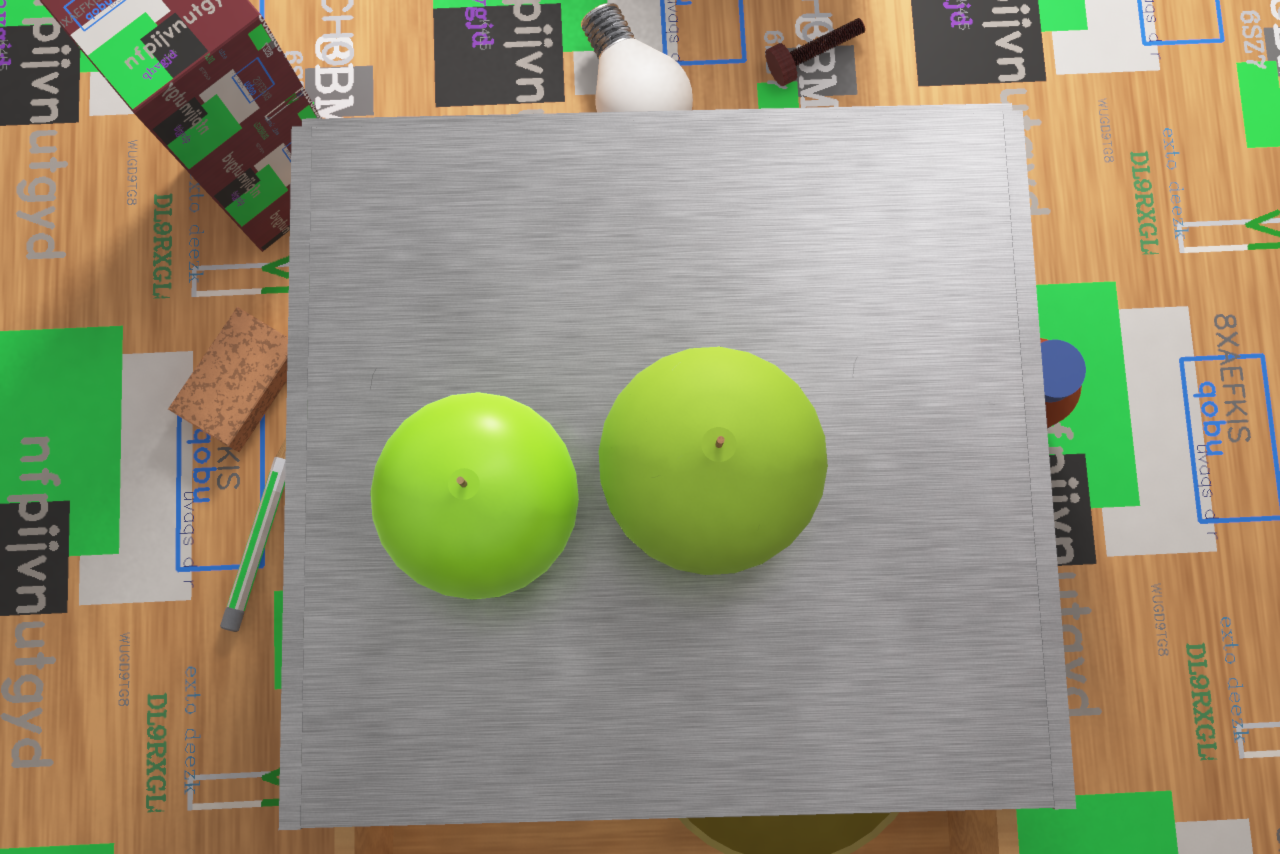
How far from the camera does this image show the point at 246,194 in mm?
729

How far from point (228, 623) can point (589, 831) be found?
0.852 feet

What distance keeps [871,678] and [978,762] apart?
0.167 feet

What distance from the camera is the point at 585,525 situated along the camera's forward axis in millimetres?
525

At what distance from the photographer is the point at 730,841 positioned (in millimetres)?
590

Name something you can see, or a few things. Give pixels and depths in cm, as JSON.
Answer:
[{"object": "box", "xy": [235, 380], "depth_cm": 76.5}, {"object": "bolt", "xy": [789, 61], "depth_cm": 80.0}]

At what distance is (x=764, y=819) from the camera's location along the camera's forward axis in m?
0.61

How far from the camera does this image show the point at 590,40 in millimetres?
796

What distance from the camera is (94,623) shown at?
2.511ft

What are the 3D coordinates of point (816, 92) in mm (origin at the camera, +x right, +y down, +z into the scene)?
(108, -205, 821)

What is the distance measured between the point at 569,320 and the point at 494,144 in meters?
0.08

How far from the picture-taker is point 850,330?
1.766 feet

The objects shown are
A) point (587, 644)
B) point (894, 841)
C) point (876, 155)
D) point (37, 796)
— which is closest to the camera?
point (587, 644)

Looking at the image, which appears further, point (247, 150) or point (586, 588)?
point (247, 150)

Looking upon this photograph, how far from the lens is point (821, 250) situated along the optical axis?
0.54 metres

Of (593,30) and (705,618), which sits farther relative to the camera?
(593,30)

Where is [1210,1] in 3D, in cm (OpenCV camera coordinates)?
(35.4, -26.4, 83.2)

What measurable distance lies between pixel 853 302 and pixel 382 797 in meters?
0.27
